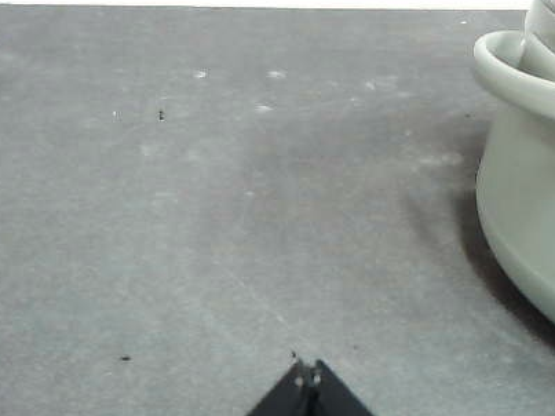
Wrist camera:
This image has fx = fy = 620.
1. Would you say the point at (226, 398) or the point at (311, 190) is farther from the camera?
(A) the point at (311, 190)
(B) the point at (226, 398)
(A) the point at (311, 190)
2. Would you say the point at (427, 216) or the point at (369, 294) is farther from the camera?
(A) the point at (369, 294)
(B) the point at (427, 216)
(B) the point at (427, 216)
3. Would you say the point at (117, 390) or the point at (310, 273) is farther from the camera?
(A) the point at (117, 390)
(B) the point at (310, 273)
(B) the point at (310, 273)
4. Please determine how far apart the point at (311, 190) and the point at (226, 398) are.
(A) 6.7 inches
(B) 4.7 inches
(A) 6.7 inches
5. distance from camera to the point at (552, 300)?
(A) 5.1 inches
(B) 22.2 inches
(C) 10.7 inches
(C) 10.7 inches
